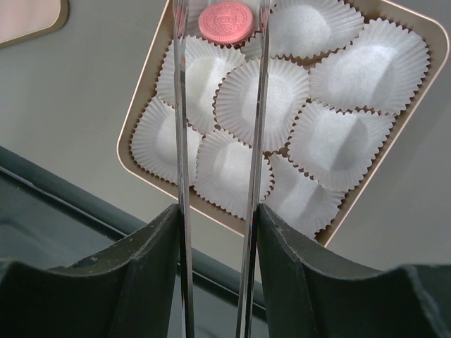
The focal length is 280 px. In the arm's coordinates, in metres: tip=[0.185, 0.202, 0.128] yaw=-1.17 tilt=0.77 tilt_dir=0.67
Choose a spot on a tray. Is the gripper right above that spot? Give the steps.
Tray: at (425, 26)
Spot straight below the gripper: (245, 181)
Error right in the picture ~ 0.115 m
Error up in the picture ~ 0.107 m
Picture right, in the arm's axes = (cos(yaw), sin(yaw)) = (cos(-1.17), sin(-1.17)) = (0.390, -0.921)
Picture up, in the arm's axes = (-sin(yaw), cos(yaw)) = (0.921, 0.390)
Move = error right * picture right + error up * picture up = 0.115 * (0.390, -0.921) + 0.107 * (0.921, 0.390) = (0.143, -0.064) m
Goal = tip + move = (0.185, 0.202) + (0.143, -0.064) = (0.328, 0.138) m
Distance to move = sqrt(0.143**2 + (-0.064)**2) = 0.157 m
Lined up (within 0.02 m)? 0.157 >= 0.02, so no
